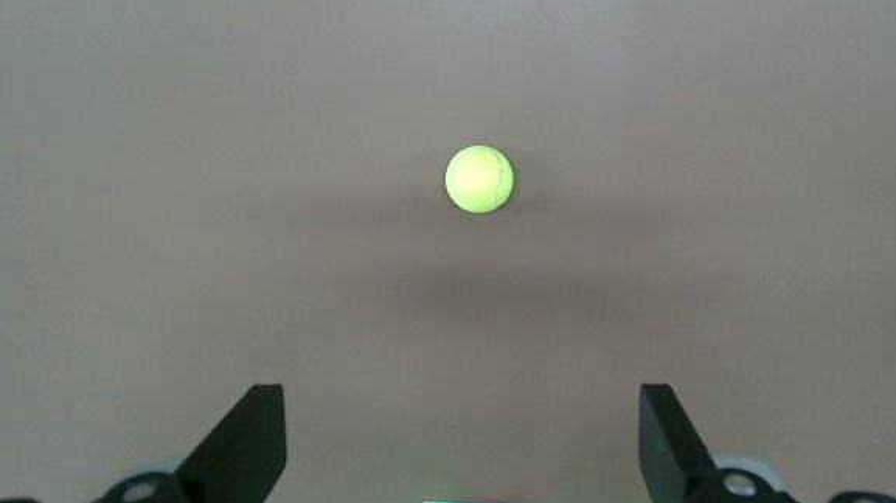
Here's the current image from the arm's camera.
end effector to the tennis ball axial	41 centimetres
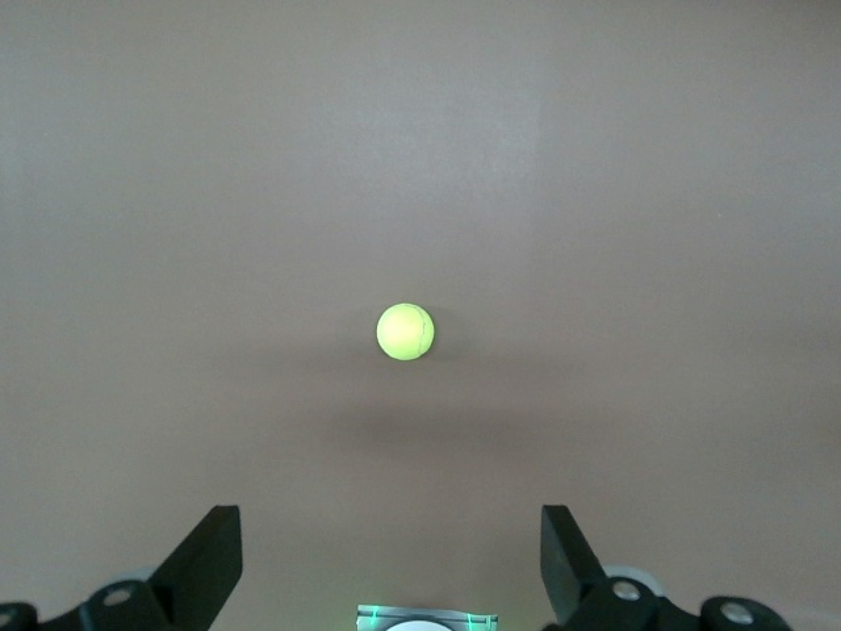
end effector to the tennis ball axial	41 centimetres
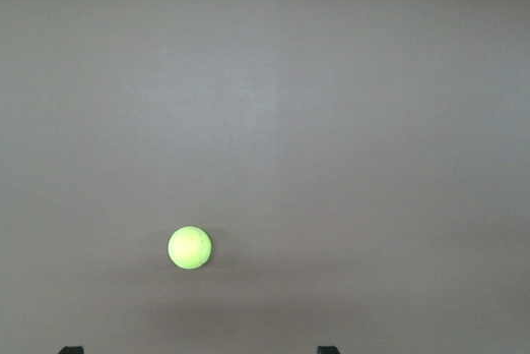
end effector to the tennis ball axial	43 centimetres
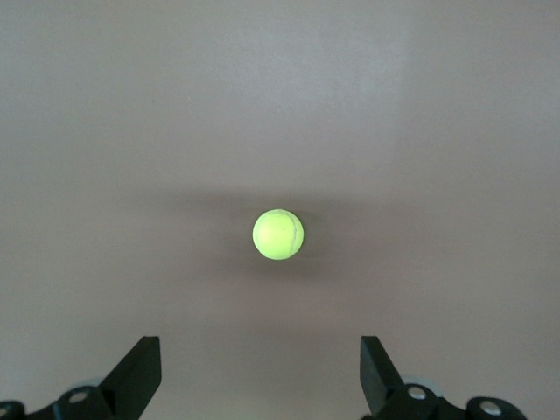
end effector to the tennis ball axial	26 centimetres
